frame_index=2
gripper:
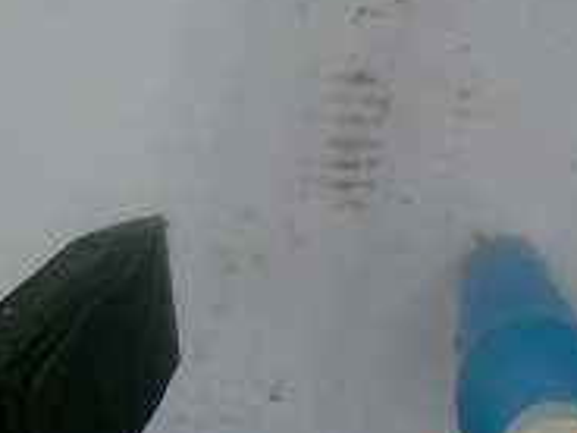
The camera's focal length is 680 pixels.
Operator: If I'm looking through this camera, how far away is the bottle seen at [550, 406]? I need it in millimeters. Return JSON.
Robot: {"value_mm": 174}
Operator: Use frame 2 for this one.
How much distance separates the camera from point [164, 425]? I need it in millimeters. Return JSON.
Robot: {"value_mm": 405}
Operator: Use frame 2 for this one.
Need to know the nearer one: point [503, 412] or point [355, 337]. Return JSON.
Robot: {"value": "point [503, 412]"}
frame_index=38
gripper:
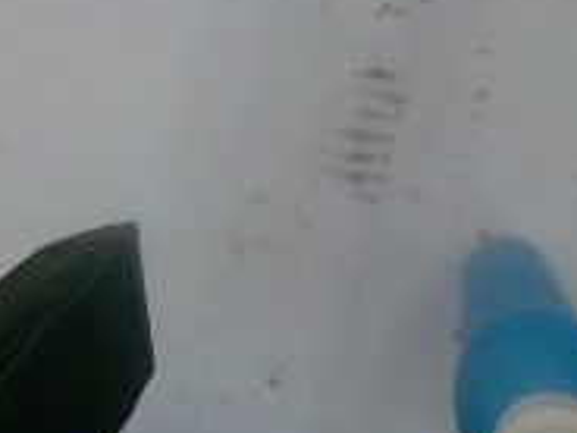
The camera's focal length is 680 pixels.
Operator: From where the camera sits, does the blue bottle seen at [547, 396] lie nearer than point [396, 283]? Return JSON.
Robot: {"value": true}
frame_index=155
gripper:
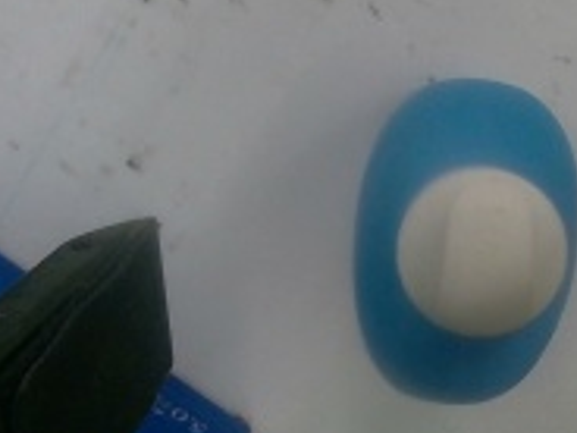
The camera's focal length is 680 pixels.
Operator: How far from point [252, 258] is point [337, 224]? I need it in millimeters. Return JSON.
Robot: {"value_mm": 44}
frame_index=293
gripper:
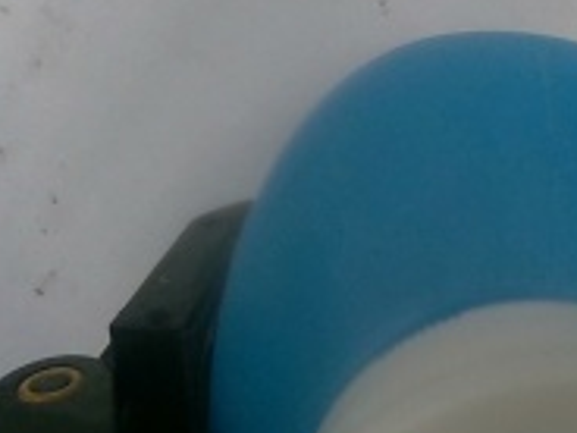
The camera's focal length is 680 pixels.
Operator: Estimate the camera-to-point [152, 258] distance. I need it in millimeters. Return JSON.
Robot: {"value_mm": 231}
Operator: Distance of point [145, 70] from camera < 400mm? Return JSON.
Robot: {"value": true}
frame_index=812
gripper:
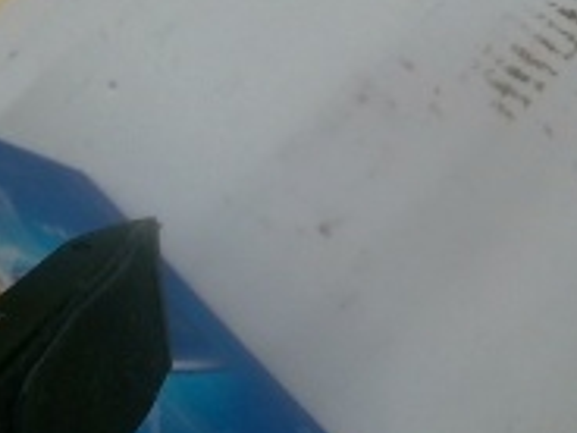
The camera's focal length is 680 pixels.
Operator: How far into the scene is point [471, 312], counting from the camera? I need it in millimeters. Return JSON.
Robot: {"value_mm": 348}
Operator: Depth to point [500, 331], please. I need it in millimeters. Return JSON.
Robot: {"value_mm": 343}
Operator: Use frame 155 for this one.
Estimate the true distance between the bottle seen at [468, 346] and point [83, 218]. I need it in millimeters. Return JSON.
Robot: {"value_mm": 244}
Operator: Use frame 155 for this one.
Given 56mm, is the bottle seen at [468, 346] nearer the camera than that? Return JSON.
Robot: {"value": false}
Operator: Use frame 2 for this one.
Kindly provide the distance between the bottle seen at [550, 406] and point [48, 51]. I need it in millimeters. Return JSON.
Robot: {"value_mm": 331}
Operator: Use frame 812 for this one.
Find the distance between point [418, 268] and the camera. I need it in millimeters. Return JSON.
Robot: {"value_mm": 358}
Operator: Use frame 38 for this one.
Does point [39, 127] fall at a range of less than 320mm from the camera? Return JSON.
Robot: {"value": false}
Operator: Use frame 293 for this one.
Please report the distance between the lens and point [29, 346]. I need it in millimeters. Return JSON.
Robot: {"value_mm": 242}
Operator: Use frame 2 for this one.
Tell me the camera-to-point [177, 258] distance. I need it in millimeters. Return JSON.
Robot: {"value_mm": 392}
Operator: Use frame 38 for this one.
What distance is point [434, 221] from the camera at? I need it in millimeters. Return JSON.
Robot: {"value_mm": 358}
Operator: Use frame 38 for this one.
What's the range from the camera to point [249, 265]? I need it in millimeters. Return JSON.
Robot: {"value_mm": 389}
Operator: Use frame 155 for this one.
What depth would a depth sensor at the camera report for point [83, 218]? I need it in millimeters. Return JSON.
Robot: {"value_mm": 339}
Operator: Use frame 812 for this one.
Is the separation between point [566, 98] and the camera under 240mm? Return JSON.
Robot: {"value": false}
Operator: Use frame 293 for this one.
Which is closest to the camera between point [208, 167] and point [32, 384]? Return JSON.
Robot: {"value": "point [32, 384]"}
